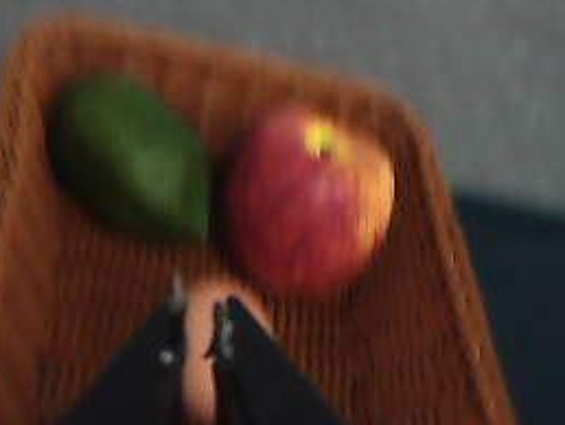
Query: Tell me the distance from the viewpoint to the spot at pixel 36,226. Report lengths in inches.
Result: 15
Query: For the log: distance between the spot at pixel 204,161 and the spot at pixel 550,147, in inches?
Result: 11
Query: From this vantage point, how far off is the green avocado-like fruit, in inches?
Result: 16
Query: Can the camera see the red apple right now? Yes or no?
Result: Yes
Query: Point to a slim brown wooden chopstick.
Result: Not in the image
